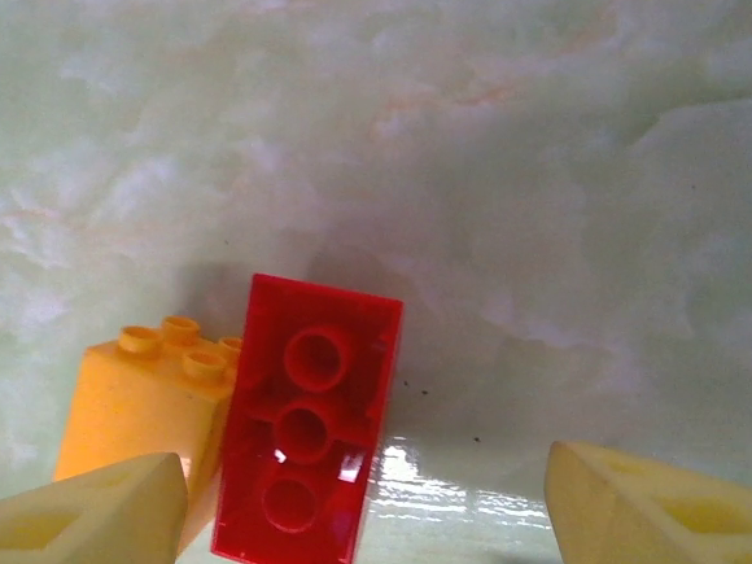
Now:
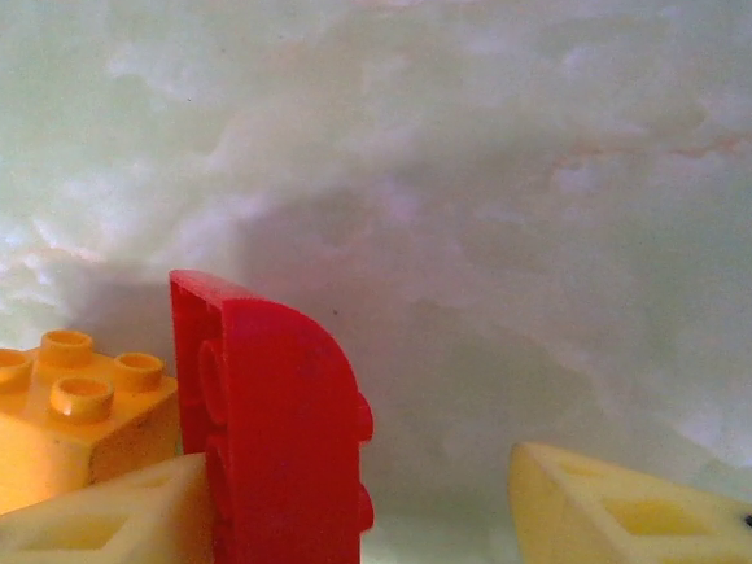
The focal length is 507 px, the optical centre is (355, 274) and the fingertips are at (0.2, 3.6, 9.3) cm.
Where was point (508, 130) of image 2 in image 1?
[339, 97]
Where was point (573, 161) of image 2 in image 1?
[386, 115]
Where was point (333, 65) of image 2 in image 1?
[216, 60]
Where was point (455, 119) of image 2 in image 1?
[302, 92]
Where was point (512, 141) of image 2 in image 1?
[342, 105]
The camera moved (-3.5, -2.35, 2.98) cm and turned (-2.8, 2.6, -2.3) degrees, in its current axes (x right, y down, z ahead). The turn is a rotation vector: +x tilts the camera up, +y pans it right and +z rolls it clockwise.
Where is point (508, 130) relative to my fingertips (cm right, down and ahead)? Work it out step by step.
In image 1: (339, 97)
Lens distortion: small
Corrected for the turn = (339, 97) rotated by (2.8, -2.6, 2.3) degrees = (323, 67)
Shift in x = 323 - 508 = -185 px
Pixels from centre = 323 - 355 = -32 px
Depth = (focal length * move right - pixels from centre * move ahead) / shift = (507 * (-3.5) - (-32) * 2.98) / (-185) = (-1774.5 - (-95.36)) / (-185) = -1679.14 / (-185) = 9.1 cm
Right of the camera = (x - centre x) * depth / focal length = (508 - 355) * 9.1 / 507 = 2.7 cm
Down from the camera = (y - centre y) * depth / focal length = (130 - 274) * 9.1 / 507 = -2.6 cm
From the fingertips = (right, down, depth) - fingertips = (2.7, -2.6, 9.1) - (0.2, 3.6, 9.3) = (2.5, -6.2, -0.2) cm
Between the fingers? no
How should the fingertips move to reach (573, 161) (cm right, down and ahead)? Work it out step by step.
In image 1: (386, 115)
Lens distortion: small
Corrected for the turn = (386, 115) rotated by (2.8, -2.6, 2.3) degrees = (370, 89)
Shift in x = 370 - 573 = -203 px
Pixels from centre = 370 - 355 = 15 px
Depth = (focal length * move right - pixels from centre * move ahead) / shift = (507 * (-3.5) - 15 * 2.98) / (-203) = (-1774.5 - 44.7) / (-203) = -1819.2 / (-203) = 9.0 cm
Right of the camera = (x - centre x) * depth / focal length = (573 - 355) * 9.0 / 507 = 3.9 cm
Down from the camera = (y - centre y) * depth / focal length = (161 - 274) * 9.0 / 507 = -2.0 cm
From the fingertips = (right, down, depth) - fingertips = (3.9, -2.0, 9.0) - (0.2, 3.6, 9.3) = (3.7, -5.6, -0.3) cm
Between the fingers? no
